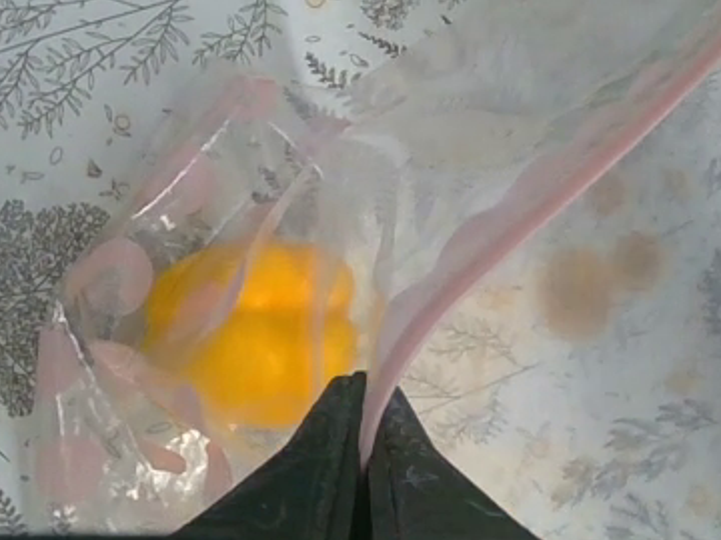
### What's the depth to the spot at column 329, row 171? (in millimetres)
Approximately 381 millimetres.

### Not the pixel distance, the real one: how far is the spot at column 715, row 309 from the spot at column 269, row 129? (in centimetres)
Approximately 25.5 centimetres.

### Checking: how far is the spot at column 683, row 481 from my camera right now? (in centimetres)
Approximately 44.0 centimetres.

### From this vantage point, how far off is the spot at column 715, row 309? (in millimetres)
Approximately 454 millimetres.

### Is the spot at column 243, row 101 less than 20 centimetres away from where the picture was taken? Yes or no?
No.

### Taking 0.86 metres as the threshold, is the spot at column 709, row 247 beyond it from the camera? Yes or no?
No.

